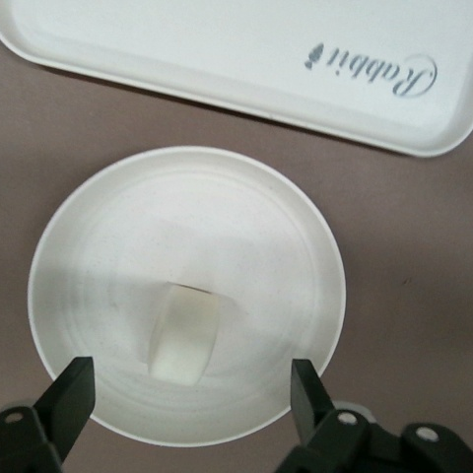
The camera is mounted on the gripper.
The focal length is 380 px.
Give the up/down error between the gripper's forward axis and the plate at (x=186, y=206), measured in the wrist camera view.
Answer: 7.7 centimetres up
Give the up/down error between the gripper's forward axis and the bun, measured in the wrist camera view.
Answer: 0.1 centimetres up
Would the plate remain out ahead of the end effector after it moves 5 centimetres forward? Write 1 for yes and 0 for no.
Answer: 1
What's the approach distance from the fingertips to the bun?
Answer: around 6.3 centimetres
